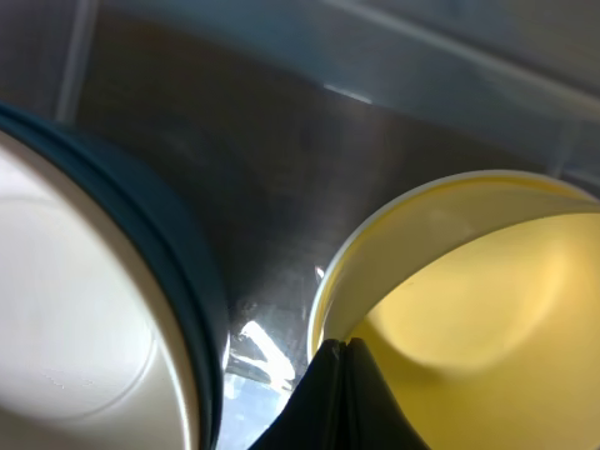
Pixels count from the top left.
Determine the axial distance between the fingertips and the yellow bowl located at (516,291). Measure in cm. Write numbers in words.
Seven centimetres
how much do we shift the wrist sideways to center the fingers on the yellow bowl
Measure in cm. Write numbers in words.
Seven centimetres to the right
